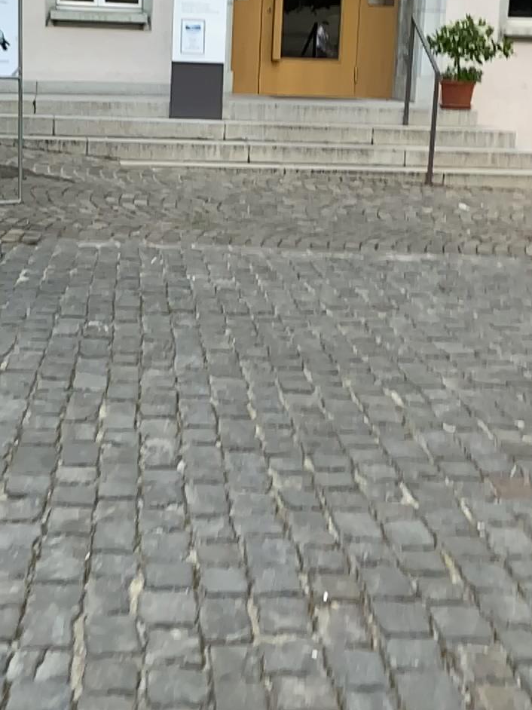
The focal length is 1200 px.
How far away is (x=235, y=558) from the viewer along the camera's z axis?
2.91 m

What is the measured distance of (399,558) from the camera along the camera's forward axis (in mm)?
3020

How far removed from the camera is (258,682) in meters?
2.39

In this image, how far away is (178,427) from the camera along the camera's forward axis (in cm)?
376

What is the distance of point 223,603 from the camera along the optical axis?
269 cm

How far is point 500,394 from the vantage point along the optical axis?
14.9 ft

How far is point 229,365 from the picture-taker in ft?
14.7

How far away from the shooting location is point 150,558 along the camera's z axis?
9.38 feet
